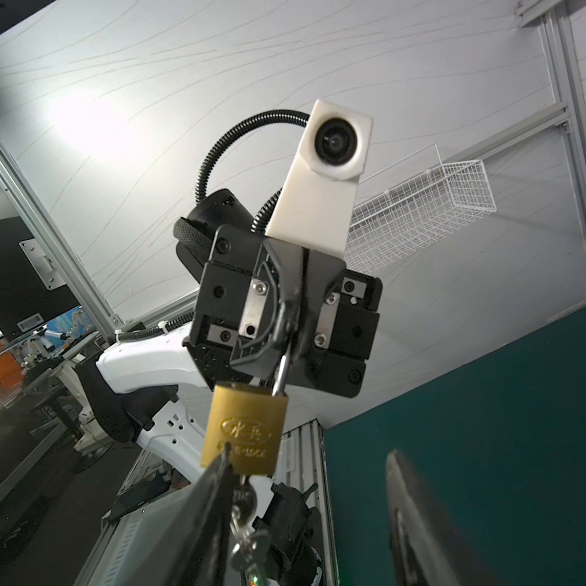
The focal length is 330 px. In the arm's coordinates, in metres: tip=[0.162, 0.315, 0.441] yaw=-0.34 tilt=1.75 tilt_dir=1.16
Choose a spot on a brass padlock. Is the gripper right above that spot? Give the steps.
Brass padlock: at (245, 431)
Where the gripper would land: below the image
Offset right in the image ≈ -0.016 m
Offset up in the image ≈ 0.012 m
Image right, in the arm's axes = (cos(yaw), sin(yaw)) = (cos(-0.34), sin(-0.34)) = (0.943, -0.333)
Image up, in the arm's axes = (-sin(yaw), cos(yaw)) = (0.333, 0.943)
Move = offset right * image right + offset up * image up = -0.016 * (0.943, -0.333) + 0.012 * (0.333, 0.943) = (-0.011, 0.017) m
Goal = tip + move = (0.162, 0.315) + (-0.011, 0.017) = (0.151, 0.332) m
Distance to move = sqrt((-0.011)^2 + 0.017^2) = 0.02025 m
Lined up (within 0.02 m)? 0.02025 >= 0.02, so no
